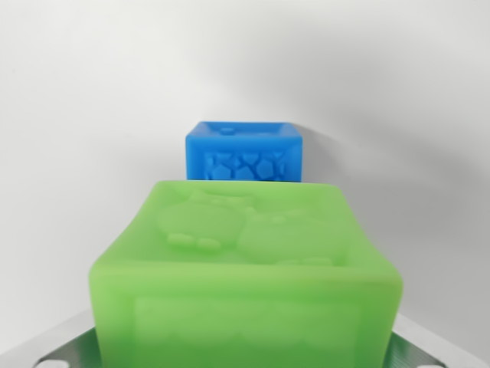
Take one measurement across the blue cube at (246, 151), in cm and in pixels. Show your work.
Physical size ≈ 5.4 cm
Edge pixels: (185, 150), (302, 152)
Apparent size = √((302 − 185)² + (152 − 150)²) = 117 px
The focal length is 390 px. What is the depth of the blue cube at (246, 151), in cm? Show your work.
Distance from the camera = focal length × physical size ÷ apparent size = 390 × 5.4 ÷ 117 = 18.0 cm
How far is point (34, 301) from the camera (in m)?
0.260
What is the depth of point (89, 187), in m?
0.238
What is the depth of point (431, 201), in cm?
24.0
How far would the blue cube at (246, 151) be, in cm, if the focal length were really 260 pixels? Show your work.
Distance from the camera = focal length × physical size ÷ apparent size = 260 × 5.4 ÷ 117 = 12.0 cm
